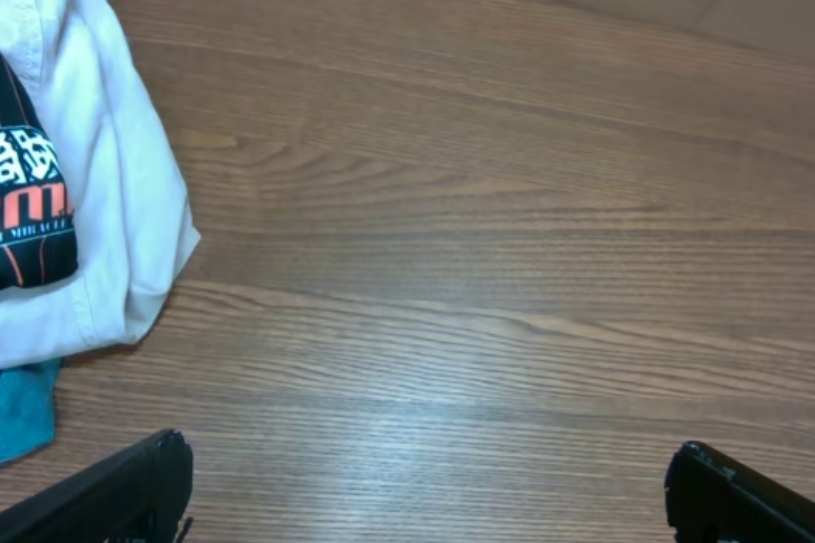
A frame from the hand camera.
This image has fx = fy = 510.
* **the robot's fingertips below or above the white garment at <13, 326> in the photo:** below
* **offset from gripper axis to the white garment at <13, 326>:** left: 0.213 metres; down: 0.061 metres
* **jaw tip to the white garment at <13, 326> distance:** 0.265 metres
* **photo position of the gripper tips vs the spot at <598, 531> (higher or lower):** higher
